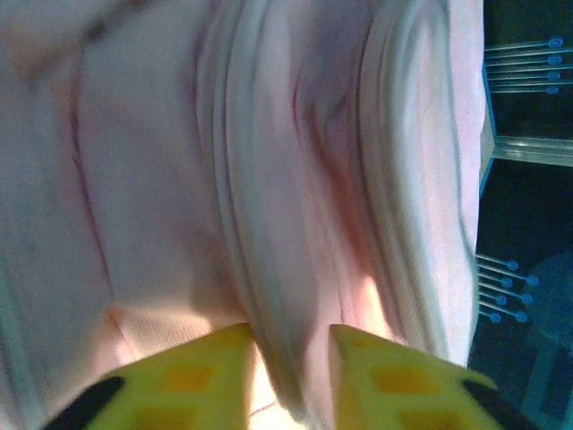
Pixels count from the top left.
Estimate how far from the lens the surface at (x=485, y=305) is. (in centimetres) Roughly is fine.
roughly 70 cm
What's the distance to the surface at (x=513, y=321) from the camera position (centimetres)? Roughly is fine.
roughly 66 cm
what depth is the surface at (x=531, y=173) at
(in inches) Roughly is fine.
roughly 29 in
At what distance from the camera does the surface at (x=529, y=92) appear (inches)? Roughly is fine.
roughly 24 in
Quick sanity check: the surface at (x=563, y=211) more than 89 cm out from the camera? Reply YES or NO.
NO
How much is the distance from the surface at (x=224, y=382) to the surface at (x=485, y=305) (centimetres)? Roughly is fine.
roughly 77 cm
